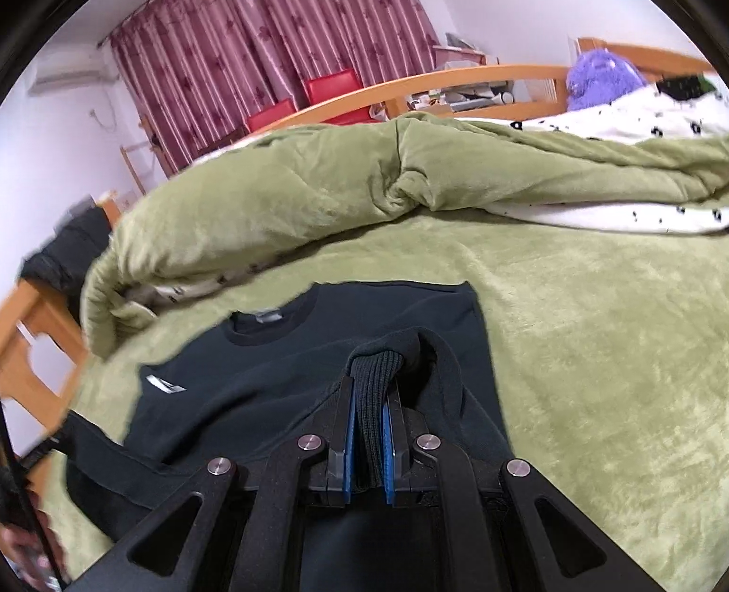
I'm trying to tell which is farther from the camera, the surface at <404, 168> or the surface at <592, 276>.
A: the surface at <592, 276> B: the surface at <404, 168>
B: the surface at <404, 168>
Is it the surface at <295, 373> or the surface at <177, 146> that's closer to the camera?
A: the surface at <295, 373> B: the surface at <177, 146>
A: the surface at <295, 373>
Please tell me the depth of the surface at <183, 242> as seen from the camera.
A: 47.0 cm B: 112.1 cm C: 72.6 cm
A: 47.0 cm
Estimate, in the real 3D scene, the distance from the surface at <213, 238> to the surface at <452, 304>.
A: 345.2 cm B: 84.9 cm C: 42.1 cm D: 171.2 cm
C: 42.1 cm
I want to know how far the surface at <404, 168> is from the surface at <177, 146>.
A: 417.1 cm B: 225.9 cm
B: 225.9 cm
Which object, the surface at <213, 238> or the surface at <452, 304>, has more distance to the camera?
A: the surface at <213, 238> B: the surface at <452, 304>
A: the surface at <213, 238>
